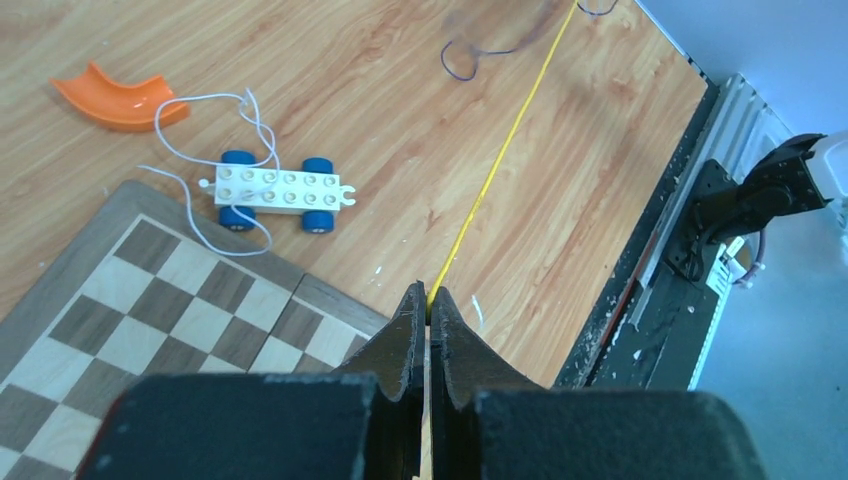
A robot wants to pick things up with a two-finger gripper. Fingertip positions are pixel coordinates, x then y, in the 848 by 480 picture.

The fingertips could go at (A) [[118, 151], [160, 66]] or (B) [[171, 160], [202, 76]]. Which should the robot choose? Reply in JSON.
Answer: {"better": "A", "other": "slips"}

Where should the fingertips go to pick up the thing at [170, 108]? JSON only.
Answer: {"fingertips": [[116, 143], [131, 76]]}

